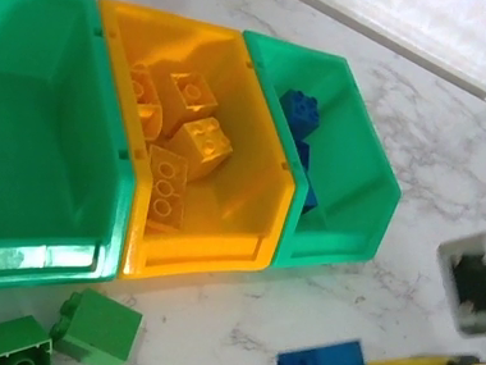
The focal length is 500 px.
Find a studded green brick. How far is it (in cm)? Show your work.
Position in the image: (96, 329)
Endpoints: (80, 361), (111, 299)
Size in pixels = sqrt((111 - 80)^2 + (361 - 299)^2) = 69 px
Physical size: about 4.1 cm
Distance from the camera = focal length * physical size / size in pixels = 500 * 4.1 / 69 = 29.7 cm
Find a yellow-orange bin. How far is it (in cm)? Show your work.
Position in the image: (235, 208)
Endpoints: (191, 19), (210, 271)
Size in pixels = sqrt((210 - 191)^2 + (271 - 19)^2) = 253 px
Physical size: about 18.3 cm
Distance from the camera = focal length * physical size / size in pixels = 500 * 18.3 / 253 = 36.2 cm
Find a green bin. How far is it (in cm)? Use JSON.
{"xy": [8, 179], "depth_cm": 32.3}
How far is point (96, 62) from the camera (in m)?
0.298
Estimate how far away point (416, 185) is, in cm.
58.5
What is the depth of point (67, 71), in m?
0.339
